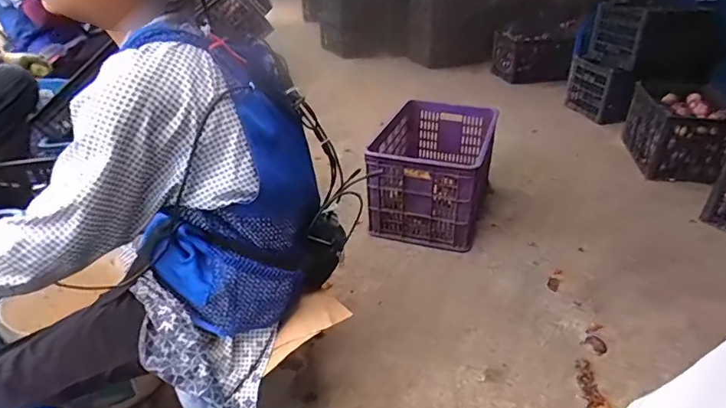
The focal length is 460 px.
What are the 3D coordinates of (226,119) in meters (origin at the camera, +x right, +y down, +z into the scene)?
(-0.200, -0.124, 0.706)

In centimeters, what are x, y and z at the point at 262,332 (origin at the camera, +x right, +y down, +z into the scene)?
(-17.6, 22.9, 83.2)

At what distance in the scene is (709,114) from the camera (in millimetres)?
1905

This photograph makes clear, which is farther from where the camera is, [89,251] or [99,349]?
[99,349]

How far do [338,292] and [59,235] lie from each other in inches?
30.73

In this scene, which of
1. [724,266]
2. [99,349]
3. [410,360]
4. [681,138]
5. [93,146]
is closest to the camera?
[93,146]

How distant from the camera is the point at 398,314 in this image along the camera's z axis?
4.056ft

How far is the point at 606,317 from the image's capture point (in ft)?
3.921

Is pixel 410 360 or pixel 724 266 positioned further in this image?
pixel 724 266

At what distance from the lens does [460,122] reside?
1.837m

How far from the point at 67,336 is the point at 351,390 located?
0.553 meters

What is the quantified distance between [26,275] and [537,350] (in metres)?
1.035

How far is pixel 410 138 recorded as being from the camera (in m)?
1.941

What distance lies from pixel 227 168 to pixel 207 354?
311mm

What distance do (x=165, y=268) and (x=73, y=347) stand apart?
18.3 centimetres

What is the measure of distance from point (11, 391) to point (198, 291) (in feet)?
0.945

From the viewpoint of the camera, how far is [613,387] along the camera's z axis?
99.7 cm

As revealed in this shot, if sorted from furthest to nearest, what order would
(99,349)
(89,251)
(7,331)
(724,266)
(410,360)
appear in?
(724,266) > (410,360) > (7,331) > (99,349) > (89,251)

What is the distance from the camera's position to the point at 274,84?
0.840 meters

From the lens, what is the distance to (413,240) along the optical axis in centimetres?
153.9

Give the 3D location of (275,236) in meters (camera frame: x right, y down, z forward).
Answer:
(-0.150, 0.057, 0.818)

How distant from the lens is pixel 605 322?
3.873 feet

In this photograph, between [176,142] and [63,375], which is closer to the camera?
[176,142]
